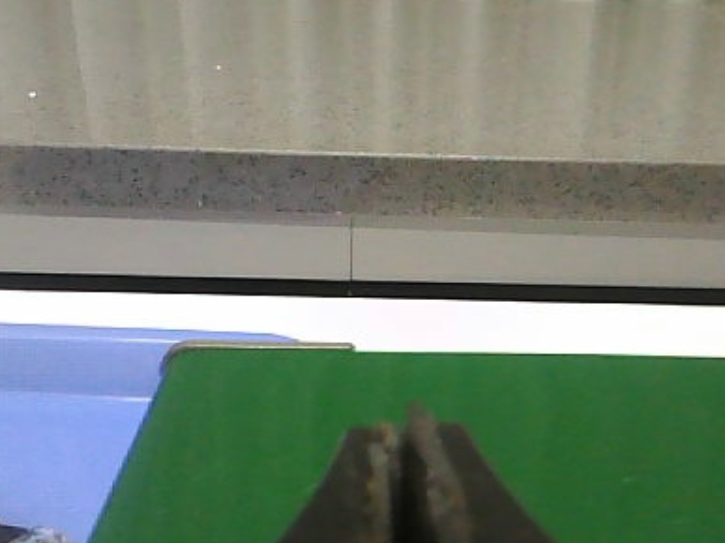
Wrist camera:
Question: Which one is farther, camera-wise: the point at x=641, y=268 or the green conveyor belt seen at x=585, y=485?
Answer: When the point at x=641, y=268 and the green conveyor belt seen at x=585, y=485 are compared by camera distance, the farther is the point at x=641, y=268.

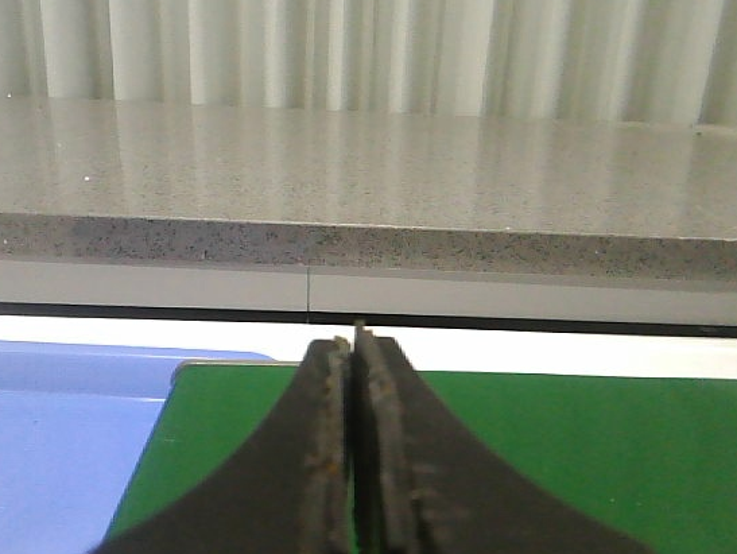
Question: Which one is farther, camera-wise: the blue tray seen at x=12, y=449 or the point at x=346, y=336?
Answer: When the blue tray seen at x=12, y=449 and the point at x=346, y=336 are compared by camera distance, the farther is the point at x=346, y=336.

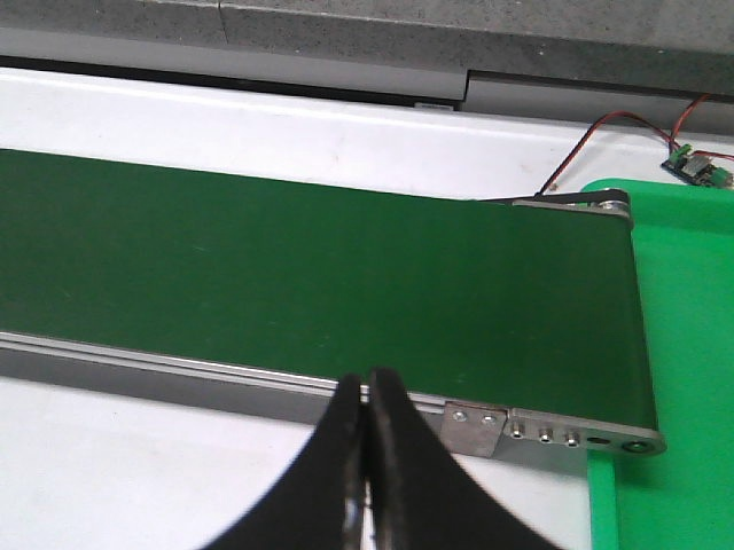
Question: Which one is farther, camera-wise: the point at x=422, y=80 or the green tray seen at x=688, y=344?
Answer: When the point at x=422, y=80 and the green tray seen at x=688, y=344 are compared by camera distance, the farther is the point at x=422, y=80.

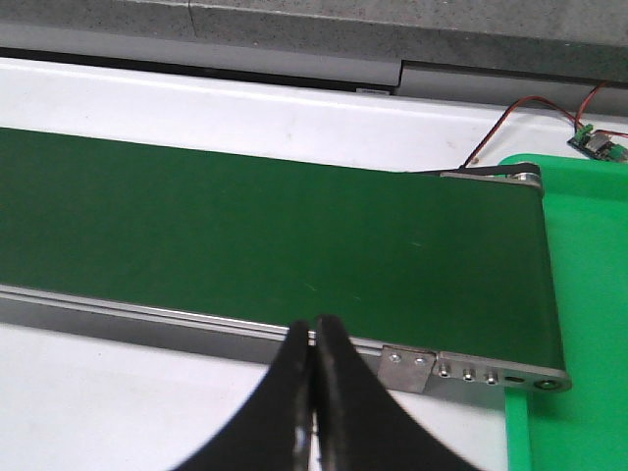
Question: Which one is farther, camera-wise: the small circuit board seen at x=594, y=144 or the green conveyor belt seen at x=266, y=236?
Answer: When the small circuit board seen at x=594, y=144 and the green conveyor belt seen at x=266, y=236 are compared by camera distance, the farther is the small circuit board.

